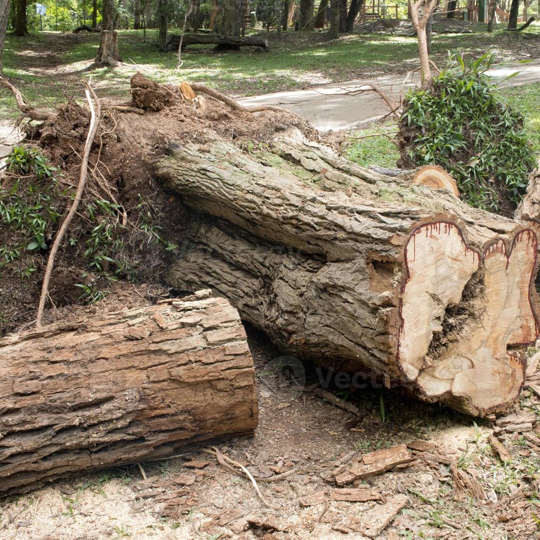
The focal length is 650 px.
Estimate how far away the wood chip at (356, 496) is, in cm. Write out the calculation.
Opposite edges: (329, 494), (382, 495)
True span ≈ 26.4 cm
Span in the image = √((382 − 329)² + (495 − 494)²) = 53 px
Depth = focal length × true span ÷ span in the image = 650 × 26.4 ÷ 53 = 323.8 cm
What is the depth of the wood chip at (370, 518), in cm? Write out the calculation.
Opposite edges: (335, 530), (407, 496)
True span ≈ 37.8 cm
Span in the image = √((407 − 335)² + (530 − 496)²) = 80 px
Depth = focal length × true span ÷ span in the image = 650 × 37.8 ÷ 80 = 307.1 cm
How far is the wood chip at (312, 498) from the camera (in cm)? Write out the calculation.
Opposite edges: (299, 503), (326, 495)
True span ≈ 14.0 cm
Span in the image = √((326 − 299)² + (503 − 495)²) = 28 px
Depth = focal length × true span ÷ span in the image = 650 × 14.0 ÷ 28 = 325.0 cm
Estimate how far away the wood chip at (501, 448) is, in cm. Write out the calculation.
Opposite edges: (488, 436), (510, 461)
True span ≈ 17.9 cm
Span in the image = √((510 − 488)² + (461 − 436)²) = 33 px
Depth = focal length × true span ÷ span in the image = 650 × 17.9 ÷ 33 = 352.6 cm
